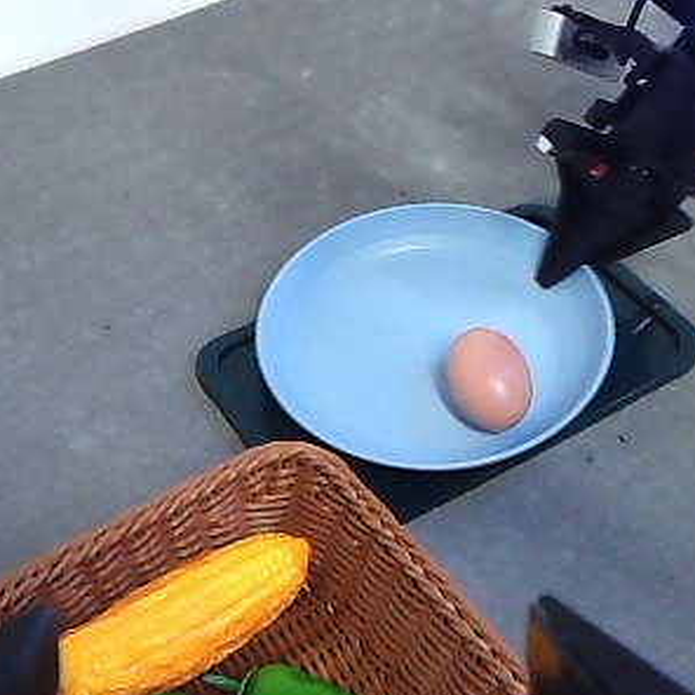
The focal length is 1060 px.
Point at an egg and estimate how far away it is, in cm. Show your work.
Location: (491, 386)
Endpoints: (444, 379), (531, 379)
Size in pixels = 531 - 444 = 87 px
Actual size ≈ 4.8 cm
Depth = focal length * actual size / size in pixels = 1060 * 4.8 / 87 = 58.5 cm
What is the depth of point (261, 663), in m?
0.503
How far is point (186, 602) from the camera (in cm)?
47.2
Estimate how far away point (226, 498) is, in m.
0.514
